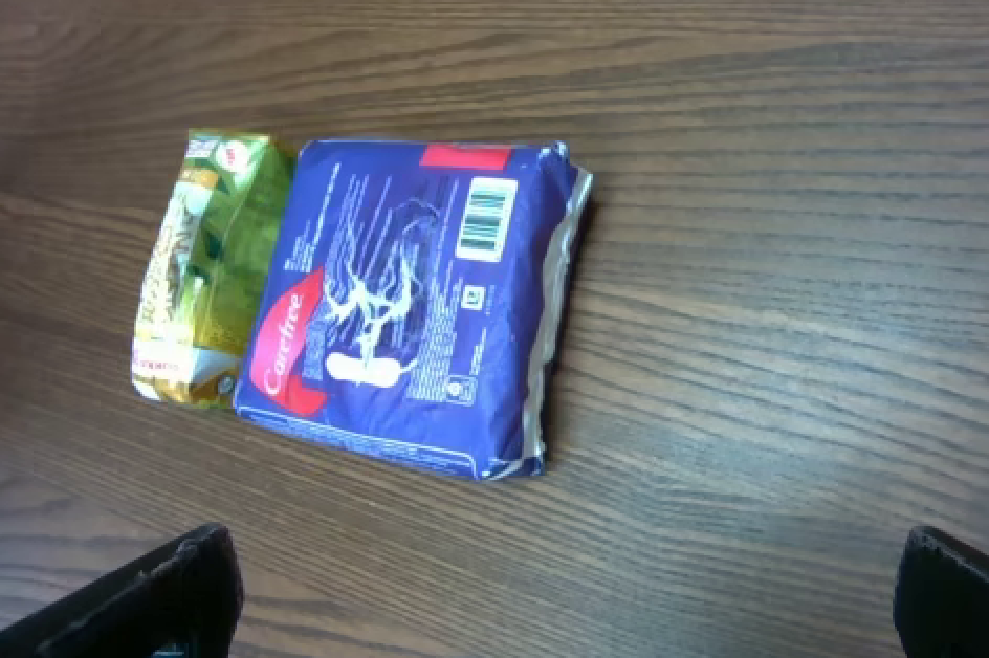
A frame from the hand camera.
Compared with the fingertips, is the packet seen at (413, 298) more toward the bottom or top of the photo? top
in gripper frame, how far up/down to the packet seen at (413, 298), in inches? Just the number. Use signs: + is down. 1.2
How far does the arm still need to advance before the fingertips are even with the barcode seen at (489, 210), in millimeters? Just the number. 179
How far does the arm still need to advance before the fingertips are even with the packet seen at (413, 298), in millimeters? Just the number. 164
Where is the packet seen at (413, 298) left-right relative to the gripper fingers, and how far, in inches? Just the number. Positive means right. -2.3
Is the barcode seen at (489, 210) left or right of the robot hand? left
